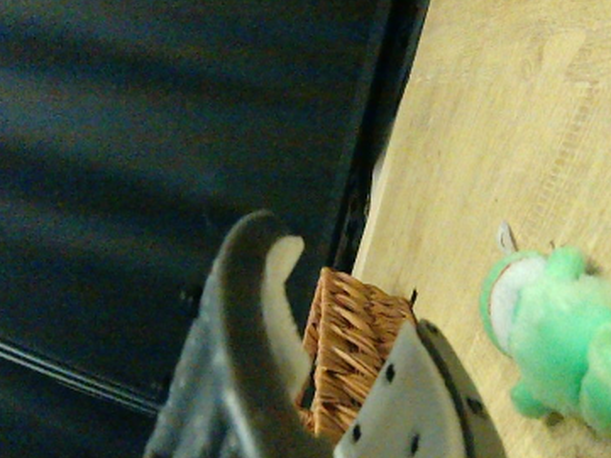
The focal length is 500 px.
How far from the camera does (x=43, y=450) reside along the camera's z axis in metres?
0.723

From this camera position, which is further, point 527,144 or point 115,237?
point 115,237

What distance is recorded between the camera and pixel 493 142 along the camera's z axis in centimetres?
29.9

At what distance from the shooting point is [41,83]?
28.36 inches

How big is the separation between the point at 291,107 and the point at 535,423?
2.230 feet

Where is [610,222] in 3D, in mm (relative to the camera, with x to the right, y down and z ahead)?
(99, -1, 163)

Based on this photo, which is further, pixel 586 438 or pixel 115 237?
pixel 115 237

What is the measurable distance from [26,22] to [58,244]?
0.322 meters

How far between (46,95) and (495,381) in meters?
0.742

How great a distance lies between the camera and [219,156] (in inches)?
30.49

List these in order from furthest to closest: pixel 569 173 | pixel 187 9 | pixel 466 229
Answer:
pixel 187 9
pixel 466 229
pixel 569 173

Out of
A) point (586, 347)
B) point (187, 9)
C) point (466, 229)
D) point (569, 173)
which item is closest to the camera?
point (586, 347)

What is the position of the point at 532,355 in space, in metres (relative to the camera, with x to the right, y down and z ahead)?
(0.064, 0.037, 0.139)

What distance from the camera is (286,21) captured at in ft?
2.531

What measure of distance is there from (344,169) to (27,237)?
19.66 inches

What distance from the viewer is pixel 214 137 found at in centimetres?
77.0

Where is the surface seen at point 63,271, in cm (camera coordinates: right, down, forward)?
(-37.9, 7.0, 74.7)

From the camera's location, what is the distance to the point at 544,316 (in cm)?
13.8

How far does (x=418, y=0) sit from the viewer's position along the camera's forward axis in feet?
2.630

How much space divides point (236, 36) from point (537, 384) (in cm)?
72.8

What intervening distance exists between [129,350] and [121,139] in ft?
1.093

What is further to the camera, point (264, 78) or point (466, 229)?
point (264, 78)

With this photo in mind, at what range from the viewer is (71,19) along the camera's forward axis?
0.719 metres
